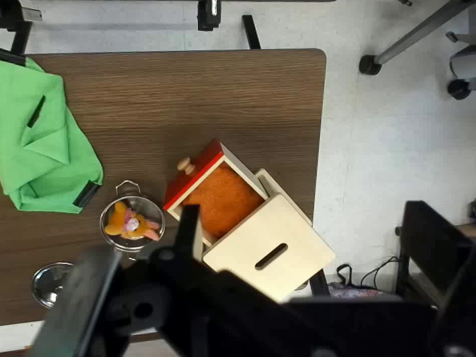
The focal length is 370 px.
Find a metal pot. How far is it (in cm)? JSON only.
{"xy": [146, 208], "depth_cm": 58.6}
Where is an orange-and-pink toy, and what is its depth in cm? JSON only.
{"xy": [125, 222], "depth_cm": 55.9}
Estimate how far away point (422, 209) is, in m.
0.147
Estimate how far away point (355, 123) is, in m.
1.318
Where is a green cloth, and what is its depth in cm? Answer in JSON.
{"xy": [39, 149], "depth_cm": 51.8}
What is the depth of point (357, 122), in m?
1.317
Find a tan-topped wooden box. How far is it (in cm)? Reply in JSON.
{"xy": [262, 238], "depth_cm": 52.6}
